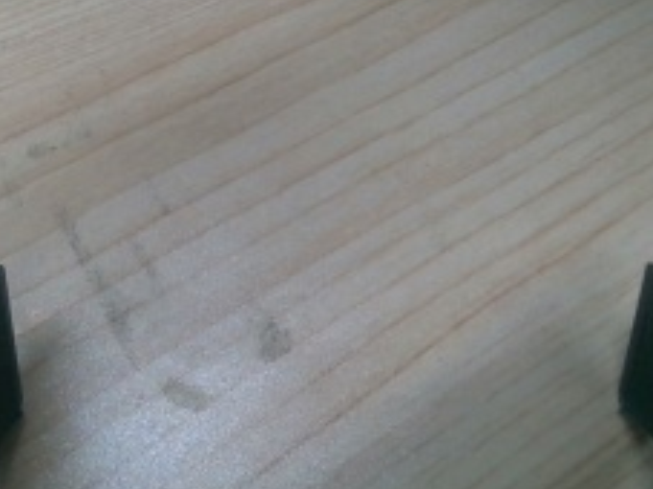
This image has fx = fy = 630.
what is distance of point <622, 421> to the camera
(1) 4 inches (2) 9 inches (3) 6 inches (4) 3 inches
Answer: 1
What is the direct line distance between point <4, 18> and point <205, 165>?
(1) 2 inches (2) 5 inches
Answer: 1
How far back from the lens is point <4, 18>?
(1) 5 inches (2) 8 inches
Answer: 1
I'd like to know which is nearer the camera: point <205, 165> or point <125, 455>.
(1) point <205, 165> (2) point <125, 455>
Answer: 2
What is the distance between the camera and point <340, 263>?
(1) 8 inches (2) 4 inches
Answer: 2
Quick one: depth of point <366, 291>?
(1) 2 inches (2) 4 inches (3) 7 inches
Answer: 2
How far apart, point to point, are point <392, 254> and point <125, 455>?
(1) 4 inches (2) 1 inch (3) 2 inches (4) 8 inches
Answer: 3
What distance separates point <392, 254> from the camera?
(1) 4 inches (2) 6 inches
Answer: 1
